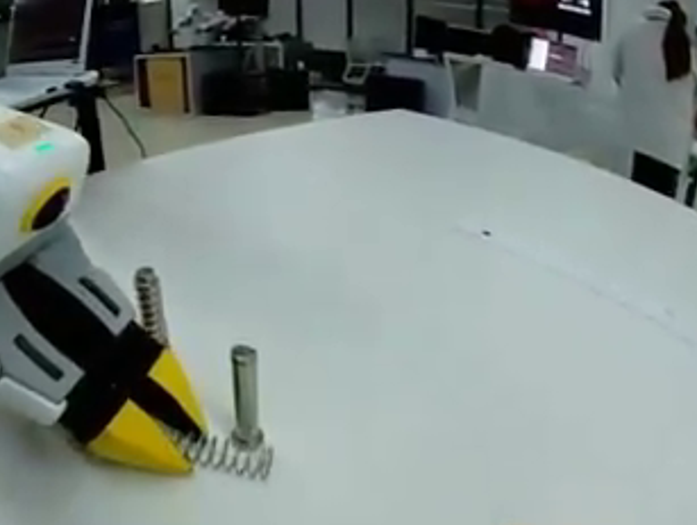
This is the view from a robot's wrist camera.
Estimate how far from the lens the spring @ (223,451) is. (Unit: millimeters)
222
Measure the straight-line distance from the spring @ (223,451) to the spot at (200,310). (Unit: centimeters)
13.6
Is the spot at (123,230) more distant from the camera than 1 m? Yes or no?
no
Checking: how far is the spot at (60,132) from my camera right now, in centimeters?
16.0
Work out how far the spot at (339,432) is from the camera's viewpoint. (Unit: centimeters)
24.4
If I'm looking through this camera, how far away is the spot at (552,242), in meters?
0.518
